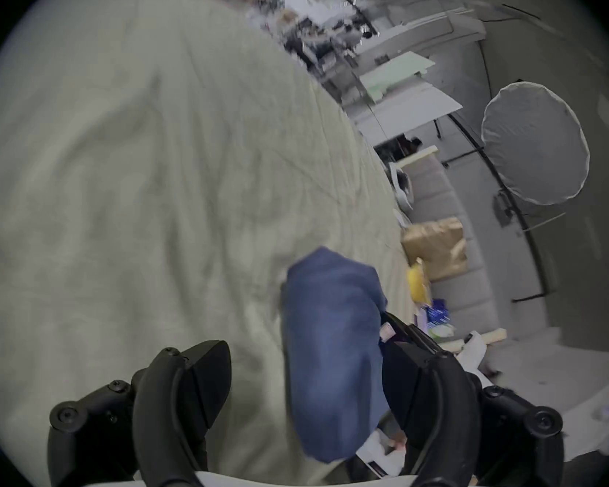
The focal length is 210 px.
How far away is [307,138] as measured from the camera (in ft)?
1.052

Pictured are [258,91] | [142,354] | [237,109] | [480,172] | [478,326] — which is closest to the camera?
[142,354]

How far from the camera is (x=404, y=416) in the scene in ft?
0.210

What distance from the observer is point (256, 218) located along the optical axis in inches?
6.46

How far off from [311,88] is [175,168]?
0.600 meters

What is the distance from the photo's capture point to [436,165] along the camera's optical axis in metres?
1.070

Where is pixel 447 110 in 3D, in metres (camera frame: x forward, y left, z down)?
(1.977, -1.901, -1.817)

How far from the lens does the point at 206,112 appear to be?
154mm

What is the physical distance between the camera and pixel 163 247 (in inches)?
3.81

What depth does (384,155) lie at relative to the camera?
3.598 meters

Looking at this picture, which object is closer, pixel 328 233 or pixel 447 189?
pixel 328 233

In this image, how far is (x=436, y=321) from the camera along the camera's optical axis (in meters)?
0.795

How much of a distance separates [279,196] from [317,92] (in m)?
0.588

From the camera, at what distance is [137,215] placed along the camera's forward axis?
0.088 meters

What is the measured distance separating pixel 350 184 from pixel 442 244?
497 mm

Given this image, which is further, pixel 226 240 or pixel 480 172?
pixel 480 172

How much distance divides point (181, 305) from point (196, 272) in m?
0.021

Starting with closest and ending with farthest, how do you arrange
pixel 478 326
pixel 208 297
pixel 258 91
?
pixel 208 297, pixel 258 91, pixel 478 326

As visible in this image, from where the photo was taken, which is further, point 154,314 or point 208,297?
point 208,297

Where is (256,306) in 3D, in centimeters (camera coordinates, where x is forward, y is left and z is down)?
(13.6, 3.3, 4.3)

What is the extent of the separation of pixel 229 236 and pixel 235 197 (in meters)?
0.035

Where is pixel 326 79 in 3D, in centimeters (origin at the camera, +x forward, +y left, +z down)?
(305.3, -37.7, -303.1)

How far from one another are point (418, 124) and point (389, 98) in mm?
1214
